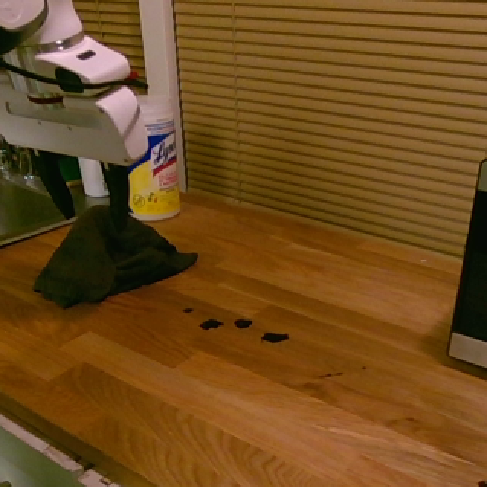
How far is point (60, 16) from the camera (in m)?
0.59
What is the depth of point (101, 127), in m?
0.64
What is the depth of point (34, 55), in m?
0.60
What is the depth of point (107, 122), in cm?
62.8
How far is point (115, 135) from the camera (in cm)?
63.2
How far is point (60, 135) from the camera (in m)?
0.68
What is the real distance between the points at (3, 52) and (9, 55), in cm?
7.7
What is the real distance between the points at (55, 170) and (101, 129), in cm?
13.1
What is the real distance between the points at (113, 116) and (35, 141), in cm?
14.0
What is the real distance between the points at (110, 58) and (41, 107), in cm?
10.7
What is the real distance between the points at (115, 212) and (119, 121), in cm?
12.8
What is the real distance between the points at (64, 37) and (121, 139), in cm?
11.0
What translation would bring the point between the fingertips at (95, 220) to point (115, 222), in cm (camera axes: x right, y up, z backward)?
3.3, -0.8, 3.3
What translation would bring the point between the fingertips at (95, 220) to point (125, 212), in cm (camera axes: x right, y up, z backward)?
4.5, 0.4, 2.8
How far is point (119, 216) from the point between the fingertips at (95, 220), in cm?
5.4
